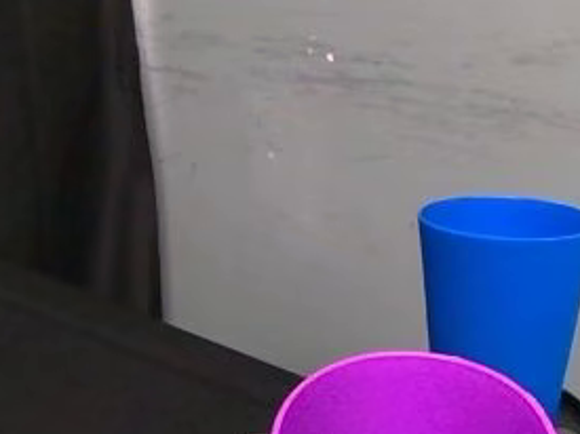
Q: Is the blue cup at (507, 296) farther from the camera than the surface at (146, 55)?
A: no
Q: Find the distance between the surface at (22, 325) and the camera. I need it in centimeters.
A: ~65.5 centimeters
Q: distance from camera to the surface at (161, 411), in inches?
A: ~20.6 inches
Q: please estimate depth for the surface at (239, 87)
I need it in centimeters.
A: ~96.1 centimeters
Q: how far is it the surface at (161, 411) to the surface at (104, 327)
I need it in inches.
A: ~5.6 inches
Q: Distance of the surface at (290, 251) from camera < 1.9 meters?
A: yes
